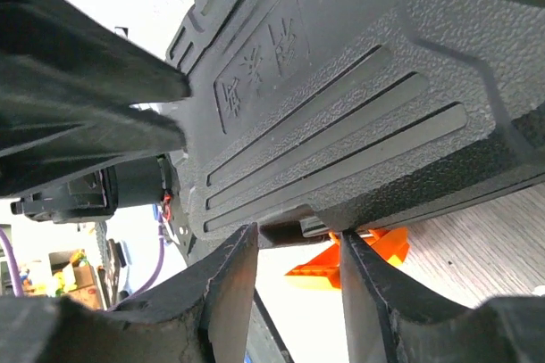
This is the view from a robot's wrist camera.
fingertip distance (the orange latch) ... 2.0 cm
